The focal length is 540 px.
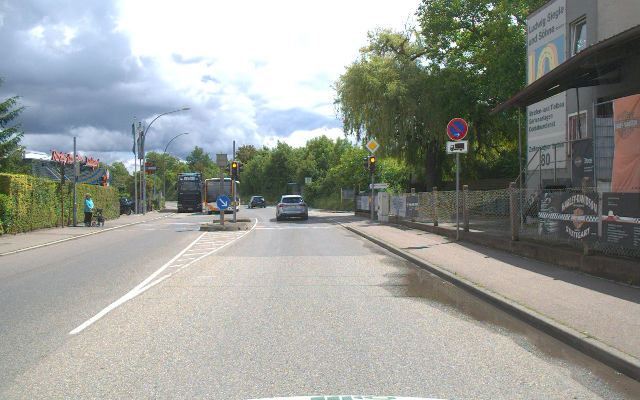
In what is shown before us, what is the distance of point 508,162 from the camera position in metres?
33.4

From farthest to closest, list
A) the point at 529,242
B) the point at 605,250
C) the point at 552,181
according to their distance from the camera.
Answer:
the point at 552,181, the point at 529,242, the point at 605,250

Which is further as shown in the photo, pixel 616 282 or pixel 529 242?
pixel 529 242

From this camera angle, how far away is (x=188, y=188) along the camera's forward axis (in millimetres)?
57242

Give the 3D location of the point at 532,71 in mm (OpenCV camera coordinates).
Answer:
(8597, -4952, 22278)

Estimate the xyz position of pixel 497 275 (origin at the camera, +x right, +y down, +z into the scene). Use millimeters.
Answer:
(2958, 1300, 9266)

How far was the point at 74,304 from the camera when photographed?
756cm

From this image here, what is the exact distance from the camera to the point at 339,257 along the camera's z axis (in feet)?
43.3

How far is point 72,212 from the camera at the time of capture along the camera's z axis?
26.7m

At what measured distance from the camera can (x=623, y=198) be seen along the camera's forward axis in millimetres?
8239

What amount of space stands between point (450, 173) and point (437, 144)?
2.74m

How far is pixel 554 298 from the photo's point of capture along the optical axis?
7.28 meters

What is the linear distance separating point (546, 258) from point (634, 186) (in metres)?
2.99

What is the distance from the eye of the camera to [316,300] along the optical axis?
7.77 metres

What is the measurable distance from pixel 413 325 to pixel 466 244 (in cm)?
851

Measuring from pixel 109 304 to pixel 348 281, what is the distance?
3934 millimetres

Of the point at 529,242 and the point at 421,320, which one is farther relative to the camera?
the point at 529,242

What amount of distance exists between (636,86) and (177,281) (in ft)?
46.4

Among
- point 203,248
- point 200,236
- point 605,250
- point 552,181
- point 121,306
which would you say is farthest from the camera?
point 200,236

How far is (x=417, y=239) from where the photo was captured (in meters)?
16.1

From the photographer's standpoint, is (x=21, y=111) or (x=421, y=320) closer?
(x=421, y=320)

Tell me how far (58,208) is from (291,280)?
1926 centimetres

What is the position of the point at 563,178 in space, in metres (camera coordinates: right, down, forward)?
(8.85, -0.65, 19.96)
